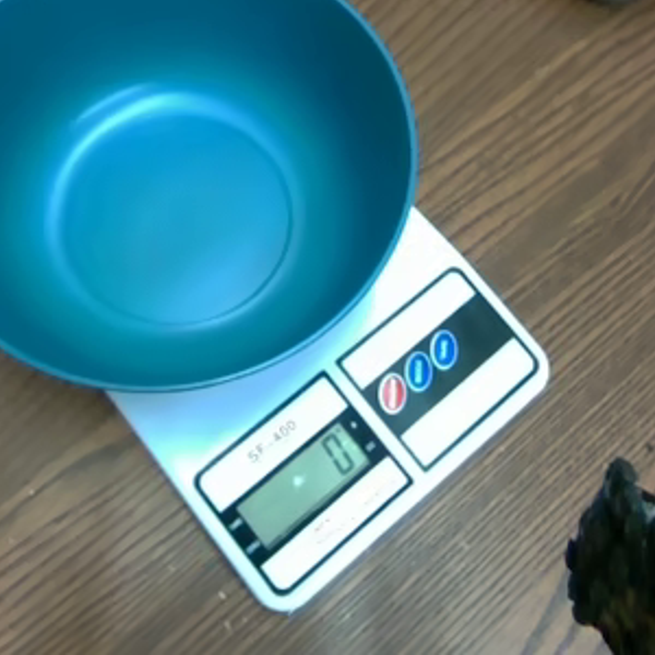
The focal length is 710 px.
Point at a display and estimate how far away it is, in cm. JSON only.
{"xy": [324, 468], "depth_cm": 27.5}
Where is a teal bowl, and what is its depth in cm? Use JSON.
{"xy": [162, 149], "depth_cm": 30.4}
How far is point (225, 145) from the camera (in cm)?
30.5
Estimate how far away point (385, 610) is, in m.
0.273
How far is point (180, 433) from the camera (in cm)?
27.7
